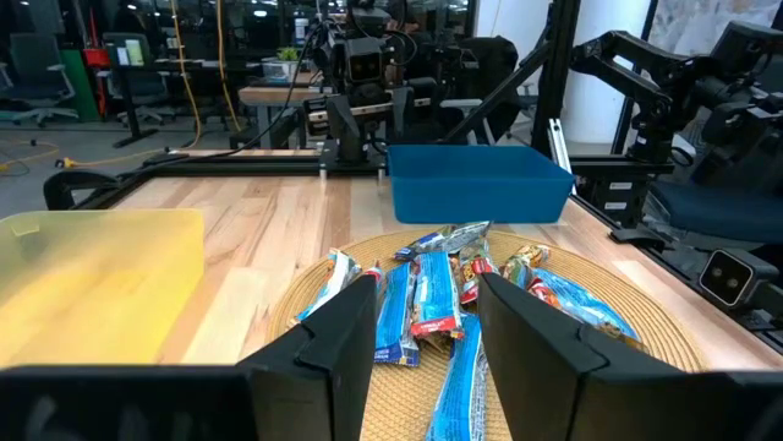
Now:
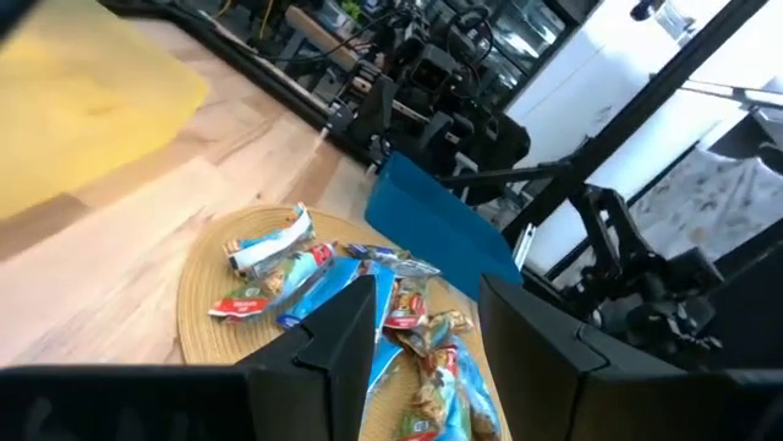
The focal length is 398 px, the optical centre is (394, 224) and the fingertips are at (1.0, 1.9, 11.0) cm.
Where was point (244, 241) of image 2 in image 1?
[301, 314]
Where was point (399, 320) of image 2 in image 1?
[472, 290]
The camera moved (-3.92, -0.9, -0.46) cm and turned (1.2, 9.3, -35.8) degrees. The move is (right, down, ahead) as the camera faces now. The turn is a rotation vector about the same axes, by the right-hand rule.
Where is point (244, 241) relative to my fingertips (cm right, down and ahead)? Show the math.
Match in image 1: (301, 314)
Lens distortion: small
Without the rotation = (301, 314) rotated by (-1.2, -9.3, 35.8) degrees = (192, 231)
Disparity in x = 192 - 244 = -52 px
Pixels from centre = 192 - 394 = -202 px
Depth = (focal length · move right - pixels from centre · move ahead) / disparity = (398 · (-3.92) - (-202) · (-0.46)) / (-52) = (-1560.16 - 92.92) / (-52) = -1653.08 / (-52) = 31.8 cm
Right of the camera = (x - centre x) · depth / focal length = (244 - 394) · 31.8 / 398 = -12.0 cm
Down from the camera = (y - centre y) · depth / focal length = (241 - 224) · 31.8 / 398 = 1.4 cm
Offset = (right, down, depth) - fingertips = (-12.0, 1.4, 31.8) - (1.0, 1.9, 11.0) = (-13.0, -0.5, 20.8) cm
Between the fingers? no
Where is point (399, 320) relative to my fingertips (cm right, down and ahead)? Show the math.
Match in image 1: (472, 290)
Lens distortion: small
Without the rotation = (472, 290) rotated by (-1.2, -9.3, 35.8) degrees = (355, 311)
Disparity in x = 355 - 399 = -44 px
Pixels from centre = 355 - 394 = -39 px
Depth = (focal length · move right - pixels from centre · move ahead) / disparity = (398 · (-3.92) - (-39) · (-0.46)) / (-44) = (-1560.16 - 17.94) / (-44) = -1578.1 / (-44) = 35.9 cm
Right of the camera = (x - centre x) · depth / focal length = (399 - 394) · 35.9 / 398 = 0.5 cm
Down from the camera = (y - centre y) · depth / focal length = (320 - 224) · 35.9 / 398 = 8.7 cm
Offset = (right, down, depth) - fingertips = (0.5, 8.7, 35.9) - (1.0, 1.9, 11.0) = (-0.5, 6.8, 24.9) cm
Between the fingers? no
